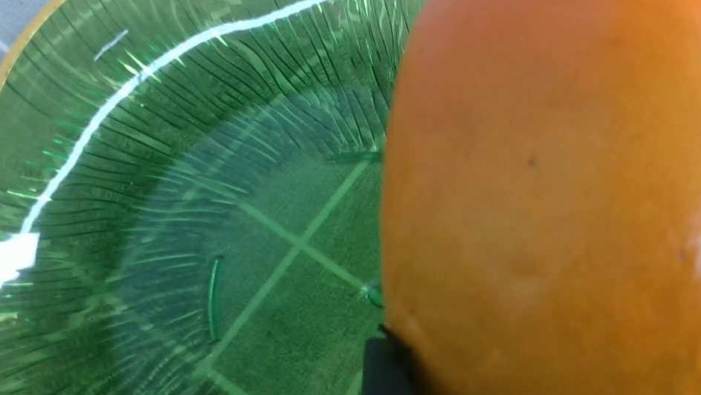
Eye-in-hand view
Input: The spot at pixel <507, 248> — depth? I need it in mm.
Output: Around 87 mm.
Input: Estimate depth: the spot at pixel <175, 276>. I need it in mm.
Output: Around 207 mm.
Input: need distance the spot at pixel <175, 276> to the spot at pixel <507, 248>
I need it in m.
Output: Around 0.143 m.
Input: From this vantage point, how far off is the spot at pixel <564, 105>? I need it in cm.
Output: Around 8.4 cm.
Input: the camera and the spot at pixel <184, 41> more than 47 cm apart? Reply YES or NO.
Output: NO.
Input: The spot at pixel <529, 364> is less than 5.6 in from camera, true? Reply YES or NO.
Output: YES.
